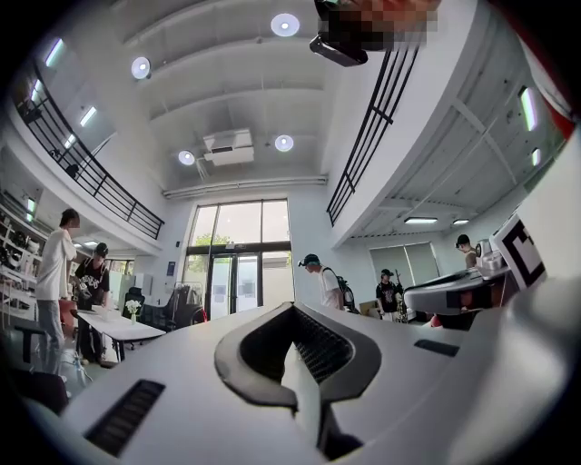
In camera coordinates, the point at (310,288) has a depth of 370 centimetres.
The depth of the point at (351,207) is 284 centimetres.
Of the point at (320,217) and the point at (341,184), the one with the larger depth is the point at (320,217).
Along the optical axis, the point at (188,281) is offset behind the point at (367,194) by 155 centimetres.
The point at (280,132) sits 413 centimetres from the camera.
